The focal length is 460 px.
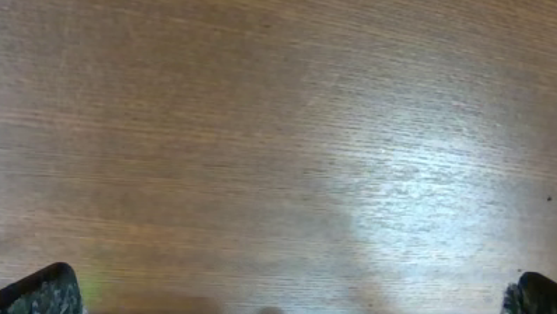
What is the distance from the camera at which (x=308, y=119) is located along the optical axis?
236 millimetres

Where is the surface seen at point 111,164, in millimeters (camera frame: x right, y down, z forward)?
(-83, 4, 233)

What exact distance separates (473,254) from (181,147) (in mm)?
210

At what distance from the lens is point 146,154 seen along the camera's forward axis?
0.765ft

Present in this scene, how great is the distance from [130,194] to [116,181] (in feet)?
0.033

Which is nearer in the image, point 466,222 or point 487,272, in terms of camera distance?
point 466,222

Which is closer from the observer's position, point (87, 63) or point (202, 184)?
point (87, 63)

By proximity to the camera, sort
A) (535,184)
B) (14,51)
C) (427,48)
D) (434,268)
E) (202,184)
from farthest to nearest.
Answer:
1. (434,268)
2. (535,184)
3. (202,184)
4. (427,48)
5. (14,51)

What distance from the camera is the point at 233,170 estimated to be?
245mm

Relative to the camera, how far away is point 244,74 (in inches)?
8.60

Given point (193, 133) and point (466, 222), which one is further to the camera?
point (466, 222)

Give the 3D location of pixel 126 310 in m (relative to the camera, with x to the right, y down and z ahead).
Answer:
(-0.092, 0.093, 0.286)

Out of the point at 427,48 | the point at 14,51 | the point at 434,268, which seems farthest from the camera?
the point at 434,268

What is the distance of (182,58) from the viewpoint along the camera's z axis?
210 mm

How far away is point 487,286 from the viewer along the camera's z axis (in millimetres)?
328

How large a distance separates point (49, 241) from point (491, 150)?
25.4cm

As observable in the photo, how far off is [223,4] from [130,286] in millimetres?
174

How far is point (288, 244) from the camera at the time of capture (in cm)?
27.8

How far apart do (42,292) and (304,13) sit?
0.530 ft

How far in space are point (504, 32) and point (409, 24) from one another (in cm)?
5.4

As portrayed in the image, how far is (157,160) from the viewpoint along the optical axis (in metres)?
0.236

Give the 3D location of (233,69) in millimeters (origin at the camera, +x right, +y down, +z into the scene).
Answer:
(-21, -42, 216)

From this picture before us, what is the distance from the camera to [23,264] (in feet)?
0.842
